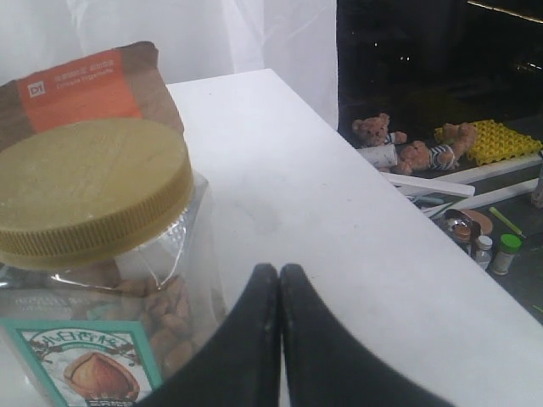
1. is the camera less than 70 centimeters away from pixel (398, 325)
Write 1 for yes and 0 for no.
1
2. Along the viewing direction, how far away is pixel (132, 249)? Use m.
Looks like 0.173 meters.
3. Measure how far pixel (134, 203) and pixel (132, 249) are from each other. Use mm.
Close to 22 millimeters.
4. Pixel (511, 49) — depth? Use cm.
It's 223.3 centimeters away.
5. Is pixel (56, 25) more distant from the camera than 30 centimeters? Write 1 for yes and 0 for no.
1
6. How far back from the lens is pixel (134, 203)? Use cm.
It's 16.3 centimeters away.
